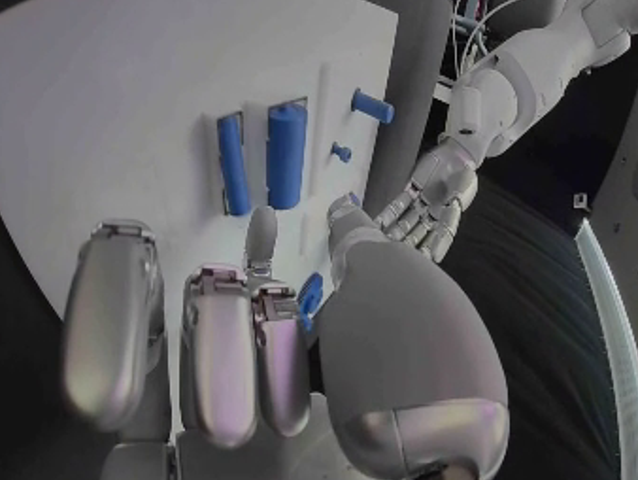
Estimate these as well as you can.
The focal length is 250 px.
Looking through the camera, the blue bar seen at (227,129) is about 13 centimetres away.
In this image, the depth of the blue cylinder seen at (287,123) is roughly 15 centimetres.
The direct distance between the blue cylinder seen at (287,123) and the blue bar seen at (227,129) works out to 4 centimetres.
